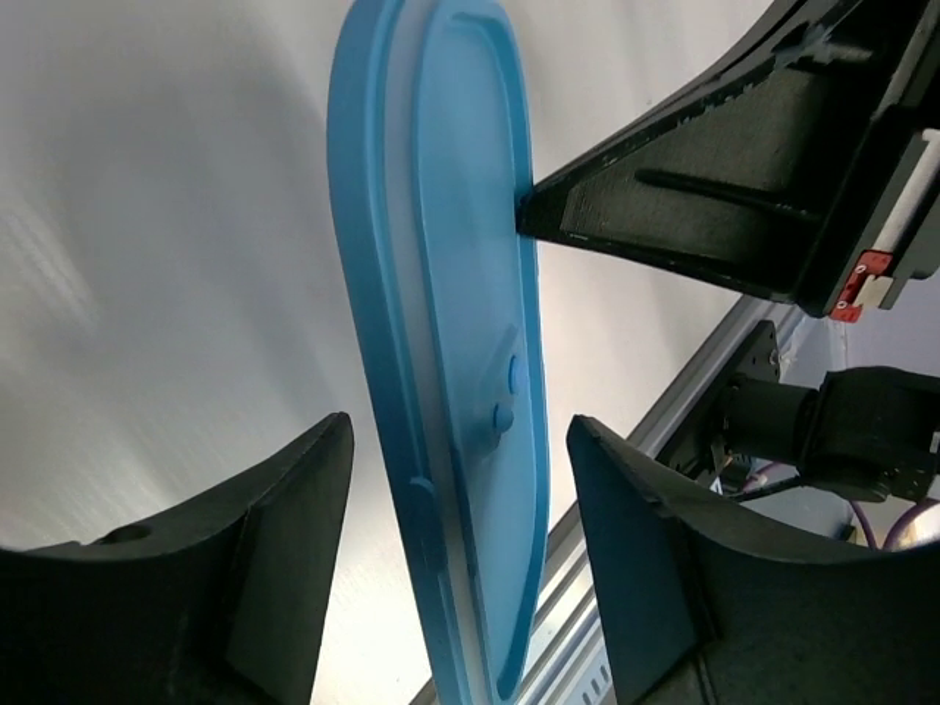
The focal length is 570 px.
Q1. the depth at the blue lid (cm)? Round it.
A1. 14

Q2. Gripper aimed at the blue lid, within 1.5 centimetres? True or false?
A2. False.

